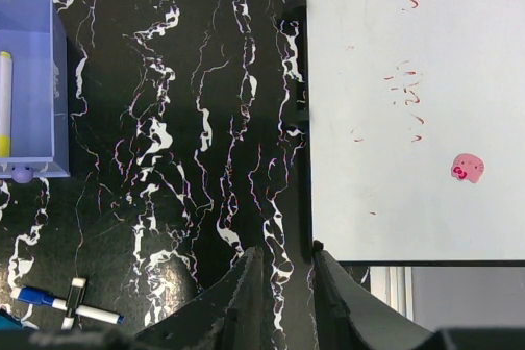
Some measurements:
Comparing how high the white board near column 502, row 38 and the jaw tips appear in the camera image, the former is higher.
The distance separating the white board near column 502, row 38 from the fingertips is 0.332 m.
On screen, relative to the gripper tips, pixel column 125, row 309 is lower.
